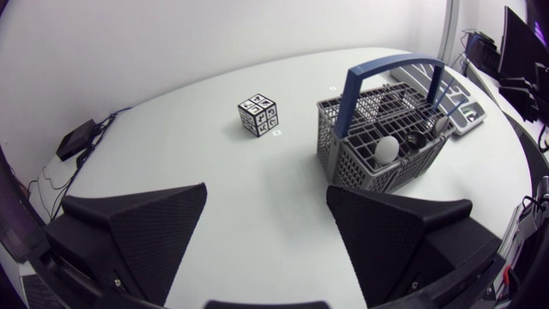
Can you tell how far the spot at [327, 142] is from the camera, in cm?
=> Close to 30.1 centimetres.
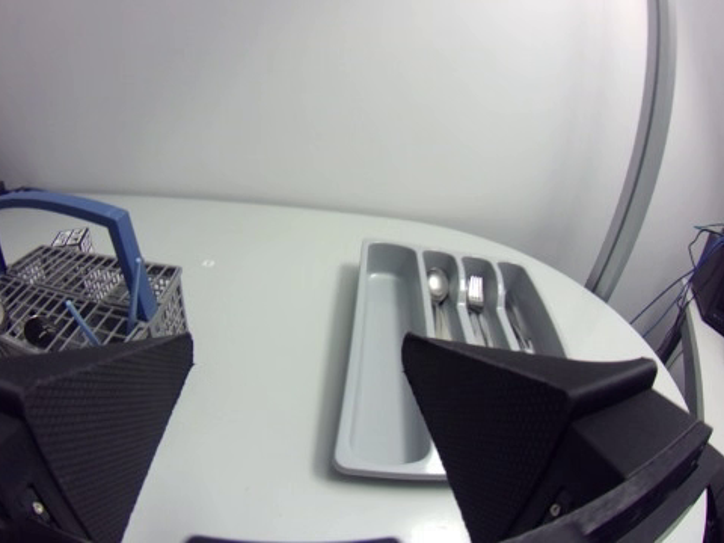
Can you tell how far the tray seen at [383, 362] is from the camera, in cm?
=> Close to 39.6 centimetres.
